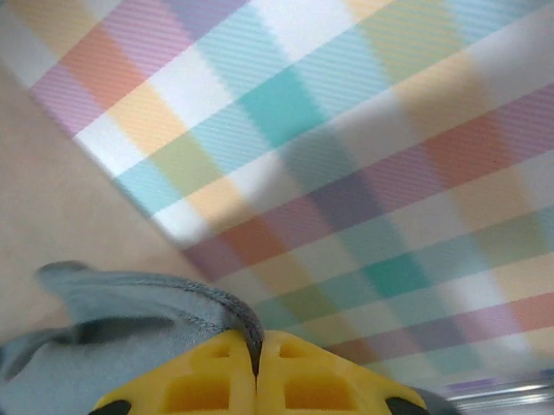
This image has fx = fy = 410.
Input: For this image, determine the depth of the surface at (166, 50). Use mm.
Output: about 499 millimeters
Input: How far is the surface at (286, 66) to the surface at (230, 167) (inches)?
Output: about 6.8 inches
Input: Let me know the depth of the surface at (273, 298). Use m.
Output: about 0.767 meters
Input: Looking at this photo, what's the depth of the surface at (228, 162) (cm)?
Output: about 59.2 centimeters
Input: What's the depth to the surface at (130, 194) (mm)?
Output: about 652 millimeters
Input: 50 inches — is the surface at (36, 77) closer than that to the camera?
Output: yes
